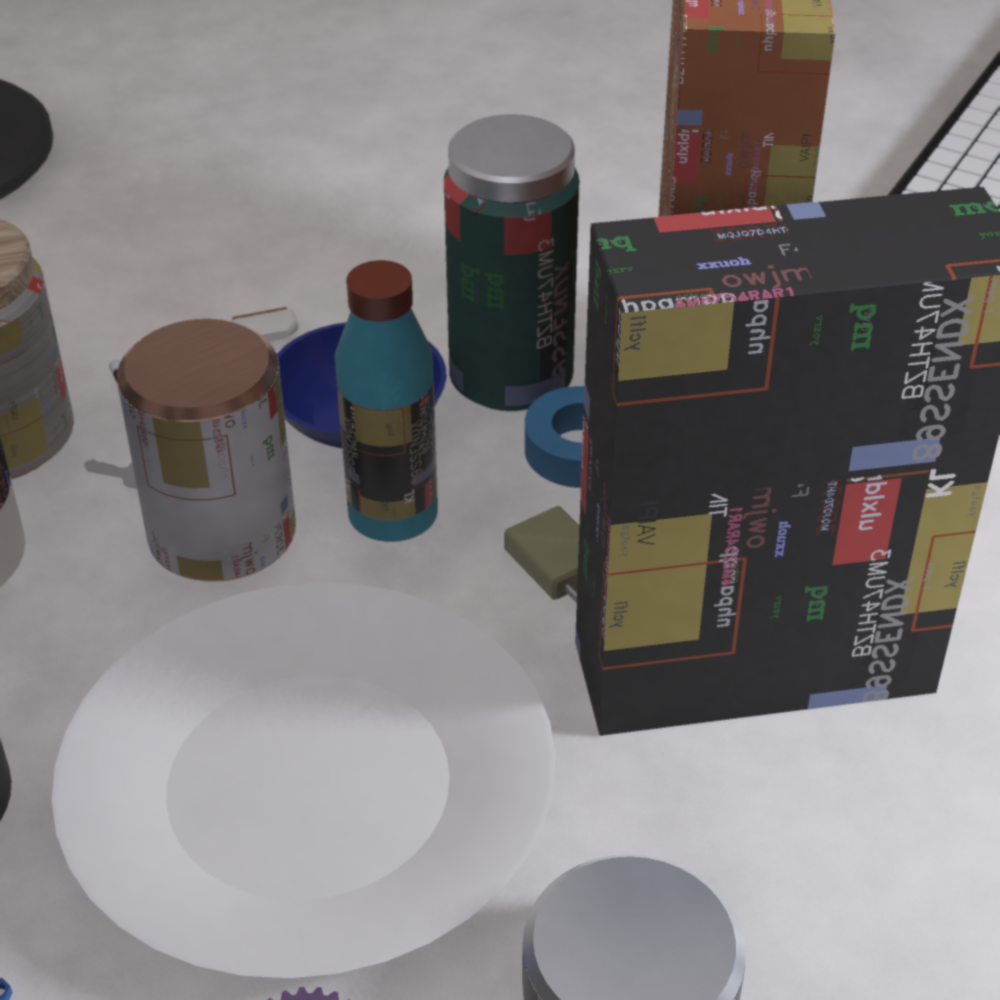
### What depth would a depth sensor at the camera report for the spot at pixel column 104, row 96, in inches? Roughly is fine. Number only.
48

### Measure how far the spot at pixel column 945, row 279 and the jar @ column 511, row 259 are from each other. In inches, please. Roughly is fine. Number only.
11

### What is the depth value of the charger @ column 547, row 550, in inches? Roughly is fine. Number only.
34

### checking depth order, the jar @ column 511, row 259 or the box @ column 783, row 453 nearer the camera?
box

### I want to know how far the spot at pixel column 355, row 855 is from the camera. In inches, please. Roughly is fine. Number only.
29

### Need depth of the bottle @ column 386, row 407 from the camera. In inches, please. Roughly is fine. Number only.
33

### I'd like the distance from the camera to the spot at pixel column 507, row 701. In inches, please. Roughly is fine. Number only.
31

